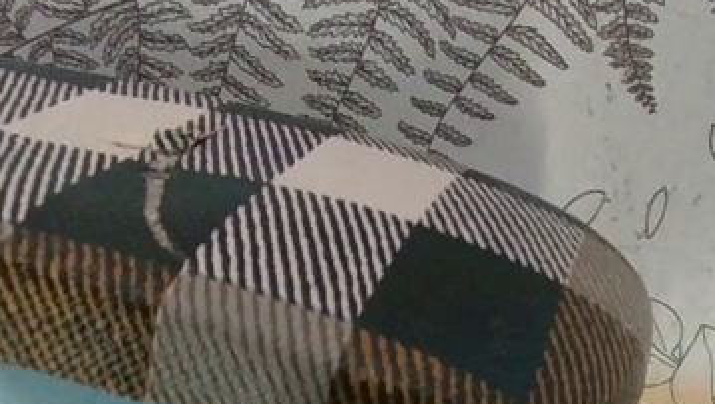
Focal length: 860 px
The distance from the camera to point (690, 142) is 13.6 cm.
The z-distance from the camera to point (520, 56) is 14.2 cm.
The actual distance between point (690, 142) and point (94, 144) is close to 9.0 cm.
